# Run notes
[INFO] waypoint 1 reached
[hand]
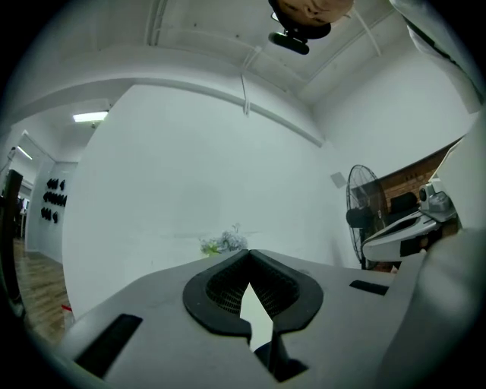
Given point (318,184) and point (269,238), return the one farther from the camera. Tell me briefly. I think point (318,184).
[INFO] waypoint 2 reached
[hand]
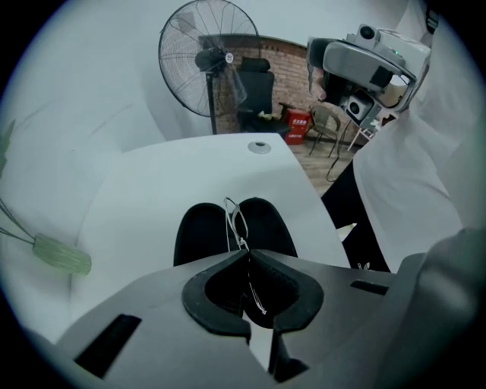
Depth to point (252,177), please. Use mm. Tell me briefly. 226 millimetres from the camera.
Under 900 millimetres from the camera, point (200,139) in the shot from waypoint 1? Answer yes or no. yes
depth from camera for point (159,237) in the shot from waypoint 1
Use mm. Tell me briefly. Approximately 371 millimetres.
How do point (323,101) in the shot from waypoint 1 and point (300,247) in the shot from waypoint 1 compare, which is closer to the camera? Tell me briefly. That would be point (300,247) in the shot from waypoint 1.
